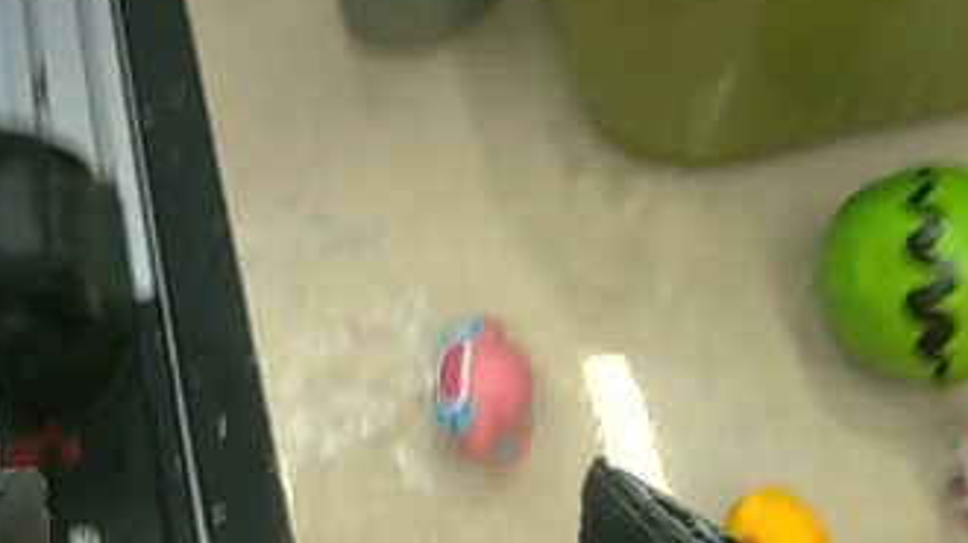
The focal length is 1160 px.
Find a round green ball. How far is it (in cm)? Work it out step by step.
Position in the image: (937, 265)
Endpoints: (938, 168), (938, 383)
Span in the image = 383 - 168 = 215 px
True span: about 7.8 cm
Depth = focal length * true span / span in the image = 1160 * 7.8 / 215 = 42.1 cm
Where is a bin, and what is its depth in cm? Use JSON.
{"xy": [717, 45], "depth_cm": 42.0}
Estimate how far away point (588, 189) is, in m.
0.53
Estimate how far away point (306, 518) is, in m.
0.49
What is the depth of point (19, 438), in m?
0.51
